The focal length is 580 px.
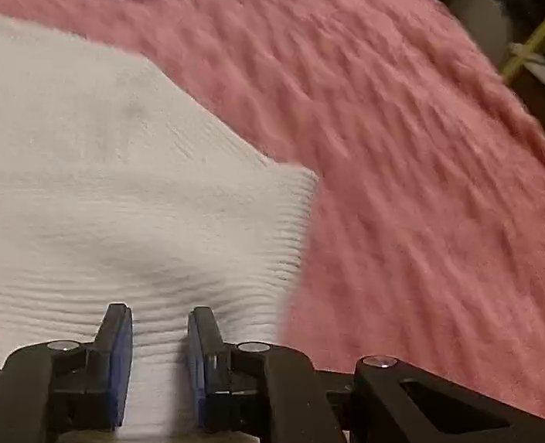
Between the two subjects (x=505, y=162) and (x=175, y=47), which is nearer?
(x=175, y=47)

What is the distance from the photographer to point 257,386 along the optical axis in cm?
9.7

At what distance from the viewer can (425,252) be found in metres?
0.252

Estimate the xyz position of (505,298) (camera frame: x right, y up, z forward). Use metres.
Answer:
(0.111, -0.037, 0.255)

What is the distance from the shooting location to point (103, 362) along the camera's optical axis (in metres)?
0.098

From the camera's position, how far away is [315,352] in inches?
7.24

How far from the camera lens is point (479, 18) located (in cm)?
208.9

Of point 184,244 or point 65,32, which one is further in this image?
point 65,32

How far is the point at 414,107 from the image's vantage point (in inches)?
14.31

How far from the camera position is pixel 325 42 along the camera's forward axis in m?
0.374

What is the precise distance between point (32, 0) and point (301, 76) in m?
0.161

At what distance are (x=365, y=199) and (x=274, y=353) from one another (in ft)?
0.541

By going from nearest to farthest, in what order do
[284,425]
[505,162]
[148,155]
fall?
1. [284,425]
2. [148,155]
3. [505,162]

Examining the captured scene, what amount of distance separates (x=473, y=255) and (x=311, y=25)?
0.672 ft

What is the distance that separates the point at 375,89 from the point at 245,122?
0.392ft

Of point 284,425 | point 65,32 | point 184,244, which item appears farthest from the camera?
point 65,32

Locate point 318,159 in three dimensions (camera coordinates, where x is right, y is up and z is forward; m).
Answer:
(0.022, 0.028, 0.268)

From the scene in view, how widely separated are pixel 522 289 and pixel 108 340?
0.226 metres

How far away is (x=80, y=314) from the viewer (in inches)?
5.98

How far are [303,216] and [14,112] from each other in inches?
4.62

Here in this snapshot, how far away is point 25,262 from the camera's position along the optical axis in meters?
0.159

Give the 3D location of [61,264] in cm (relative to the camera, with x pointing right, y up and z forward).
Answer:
(-6.2, -1.3, 16.3)
